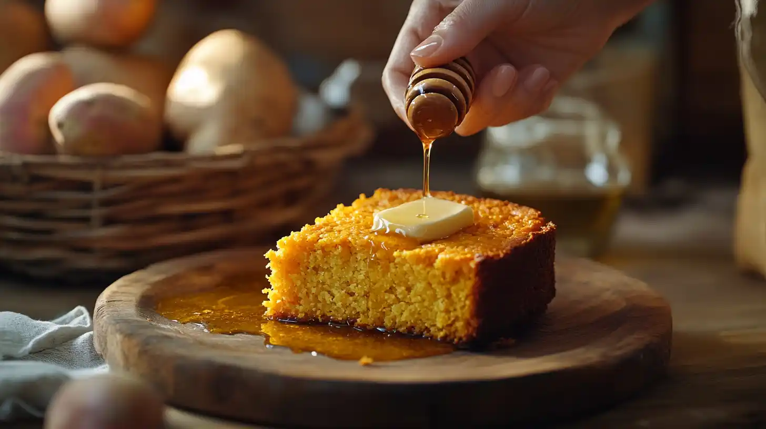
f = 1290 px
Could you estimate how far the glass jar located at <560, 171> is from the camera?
About 0.681 m.
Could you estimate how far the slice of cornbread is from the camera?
About 0.473 m.
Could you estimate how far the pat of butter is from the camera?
About 0.493 m.
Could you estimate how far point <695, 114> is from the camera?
About 0.891 m.
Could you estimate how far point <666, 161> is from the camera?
About 0.889 m.
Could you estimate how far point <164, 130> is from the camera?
About 0.623 m.
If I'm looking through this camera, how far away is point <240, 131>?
Looks like 0.607 m.
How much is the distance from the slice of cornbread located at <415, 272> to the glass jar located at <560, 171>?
Around 0.227 m, point to point.
